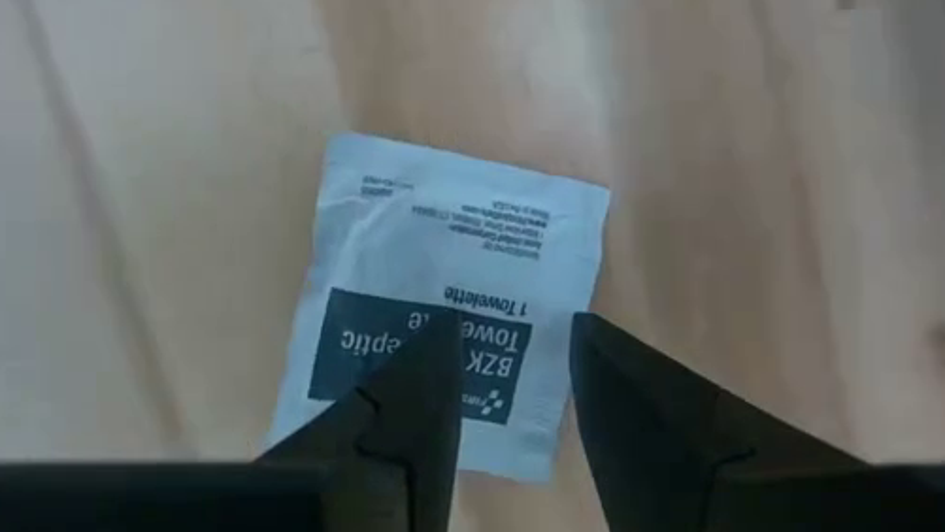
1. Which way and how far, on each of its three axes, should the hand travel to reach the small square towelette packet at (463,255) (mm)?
Left: 10 mm; up: 16 mm; back: 2 mm.
